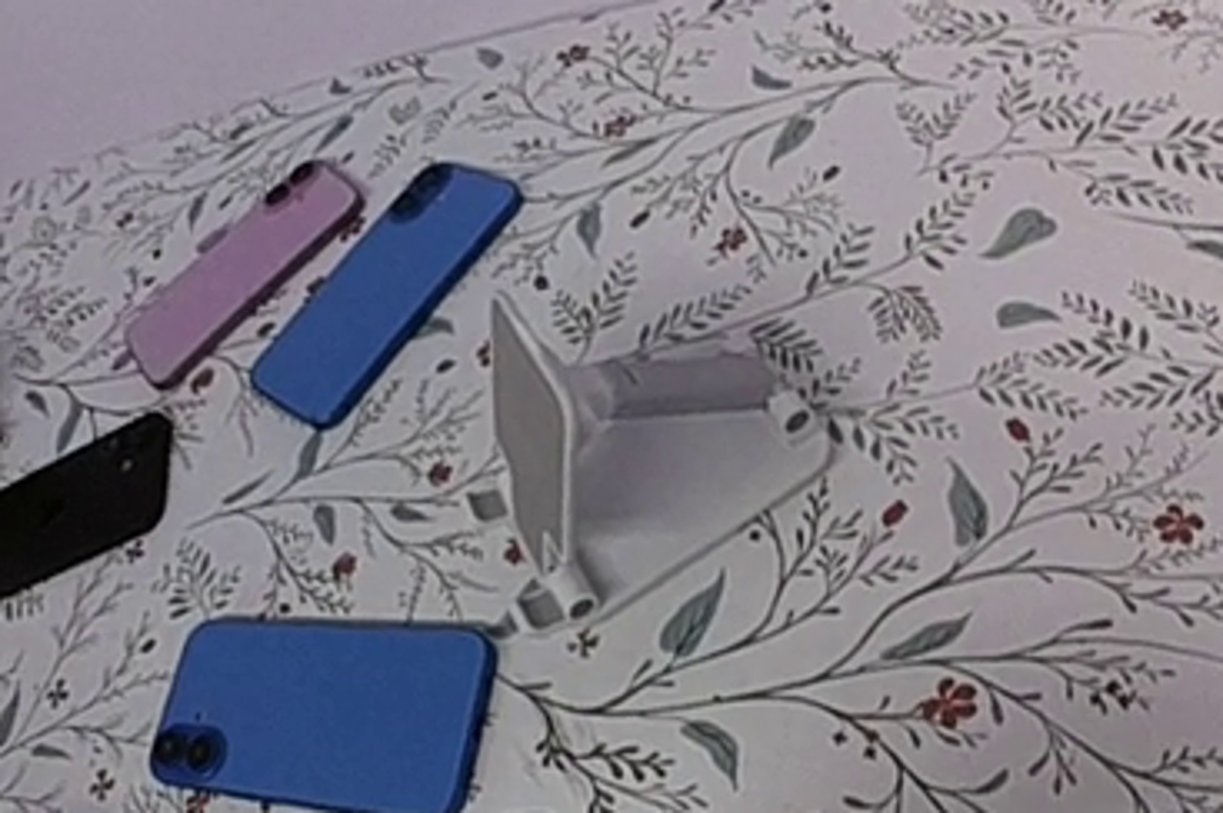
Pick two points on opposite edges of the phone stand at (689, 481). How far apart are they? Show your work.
Physical size ≈ 9.7 cm
Edge pixels: (508, 463), (796, 492)
Apparent size = √((796 − 508)² + (492 − 463)²) = 289 px
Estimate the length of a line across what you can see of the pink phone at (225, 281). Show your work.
Physical size ≈ 14.7 cm
Edge pixels: (138, 363), (341, 175)
Apparent size = √((341 − 138)² + (363 − 175)²) = 277 px
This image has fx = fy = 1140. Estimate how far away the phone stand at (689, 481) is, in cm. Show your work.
Distance = focal length × physical size / apparent size = 1140 × 9.7 / 289 = 38.3 cm
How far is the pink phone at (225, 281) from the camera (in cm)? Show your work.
Distance = focal length × physical size / apparent size = 1140 × 14.7 / 277 = 60.5 cm
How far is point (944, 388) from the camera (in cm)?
37.9
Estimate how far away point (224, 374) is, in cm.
54.0
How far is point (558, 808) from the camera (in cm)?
35.2
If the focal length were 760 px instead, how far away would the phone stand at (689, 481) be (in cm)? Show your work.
Distance = focal length × physical size / apparent size = 760 × 9.7 / 289 = 25.5 cm
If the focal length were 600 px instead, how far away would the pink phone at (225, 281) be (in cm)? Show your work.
Distance = focal length × physical size / apparent size = 600 × 14.7 / 277 = 31.8 cm
